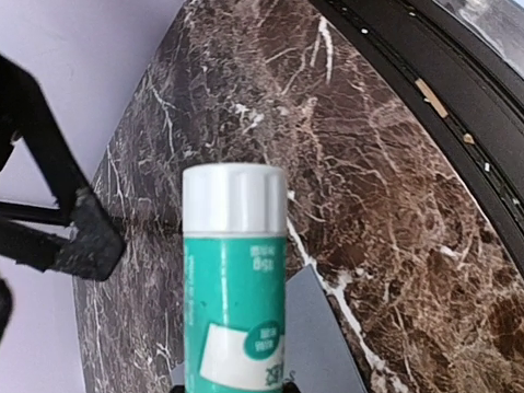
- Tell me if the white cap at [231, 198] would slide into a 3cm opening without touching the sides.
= Yes.
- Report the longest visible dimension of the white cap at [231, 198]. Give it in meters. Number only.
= 0.02
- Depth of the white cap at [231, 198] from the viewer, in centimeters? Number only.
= 7
